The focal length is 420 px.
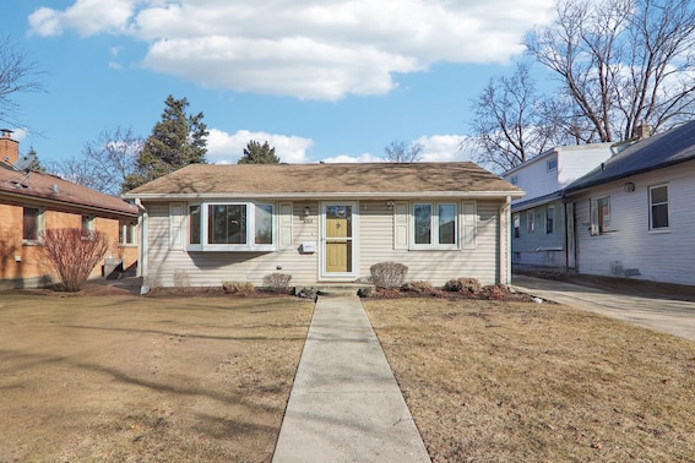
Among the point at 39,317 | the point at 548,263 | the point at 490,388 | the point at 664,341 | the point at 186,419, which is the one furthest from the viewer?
the point at 548,263

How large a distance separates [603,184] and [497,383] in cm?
1281

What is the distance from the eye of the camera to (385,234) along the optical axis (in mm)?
11941

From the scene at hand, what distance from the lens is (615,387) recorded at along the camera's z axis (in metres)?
4.34

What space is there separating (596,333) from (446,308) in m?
2.92

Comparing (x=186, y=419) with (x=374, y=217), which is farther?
(x=374, y=217)

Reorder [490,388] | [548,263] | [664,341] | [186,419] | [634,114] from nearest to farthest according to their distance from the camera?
[186,419], [490,388], [664,341], [548,263], [634,114]

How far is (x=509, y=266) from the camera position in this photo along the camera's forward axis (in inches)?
470

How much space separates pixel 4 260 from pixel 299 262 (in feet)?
29.6

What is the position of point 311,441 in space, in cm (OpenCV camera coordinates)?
(-27, 156, 312)

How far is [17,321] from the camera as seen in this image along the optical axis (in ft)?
24.2

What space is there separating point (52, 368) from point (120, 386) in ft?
3.87

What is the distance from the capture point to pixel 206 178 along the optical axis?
1285 centimetres

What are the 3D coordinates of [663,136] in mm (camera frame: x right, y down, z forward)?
(11641, -3498, 16042)

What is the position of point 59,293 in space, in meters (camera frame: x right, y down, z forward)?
(-7.88, 1.69, 11.30)

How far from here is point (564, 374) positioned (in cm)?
475

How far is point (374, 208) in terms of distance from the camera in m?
12.0

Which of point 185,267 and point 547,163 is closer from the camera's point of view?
point 185,267

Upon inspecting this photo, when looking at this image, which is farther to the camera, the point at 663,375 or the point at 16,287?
the point at 16,287

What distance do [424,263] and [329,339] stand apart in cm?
610

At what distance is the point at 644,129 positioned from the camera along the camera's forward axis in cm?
2027

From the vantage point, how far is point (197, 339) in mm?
6193

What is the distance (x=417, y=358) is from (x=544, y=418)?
1860 mm
